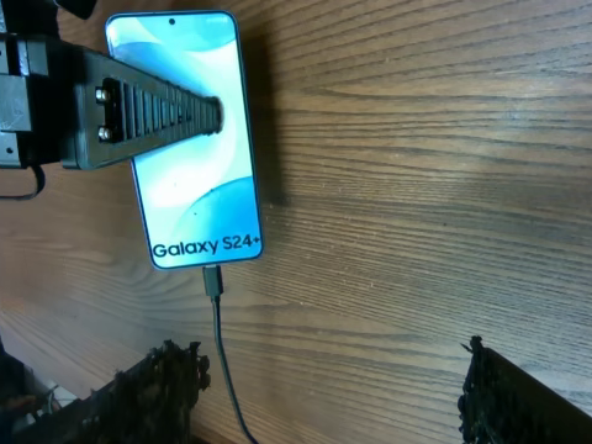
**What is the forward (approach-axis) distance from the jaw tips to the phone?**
17.1 centimeters

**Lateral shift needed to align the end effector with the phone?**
Left 9.1 centimeters

